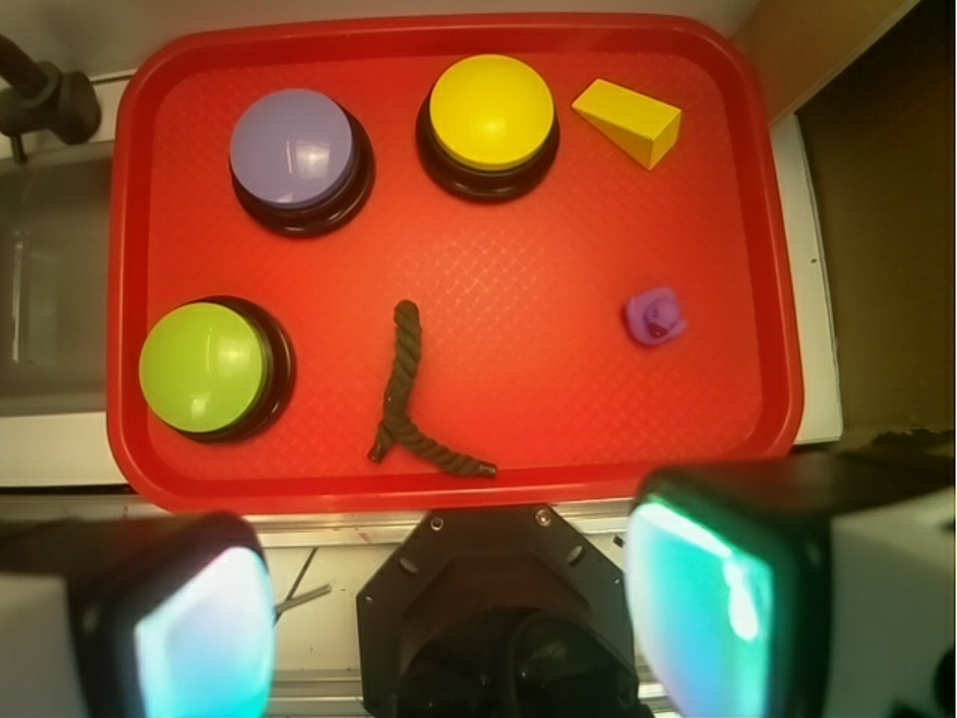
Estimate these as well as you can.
The estimated length of the wedge is 7.1 cm.
The estimated width of the wedge is 3.8 cm.
The width of the duck is 3.5 cm.
The distance from the camera to the duck is 31.1 cm.
From the viewpoint of this photo, the tray is 31.3 cm away.
Taking depth into account, the tray located at (525, 465) and the wedge located at (630, 120) are 23.8 cm apart.
